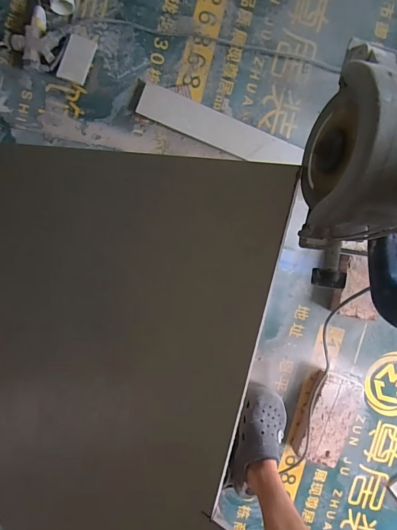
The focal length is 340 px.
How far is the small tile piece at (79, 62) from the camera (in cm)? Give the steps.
Edges: (85, 37), (69, 81)
Physical size ~ 10.6 cm
Apparent size = sqrt((85 - 69)**2 + (81 - 37)**2) = 47 px
Distance = focal length * physical size / apparent size = 340 * 10.6 / 47 = 76.7 cm
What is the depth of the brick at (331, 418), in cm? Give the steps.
Edges: (346, 375), (309, 460)
Physical size ~ 23.3 cm
Apparent size = sqrt((346 - 309)**2 + (460 - 375)**2) = 93 px
Distance = focal length * physical size / apparent size = 340 * 23.3 / 93 = 85.2 cm
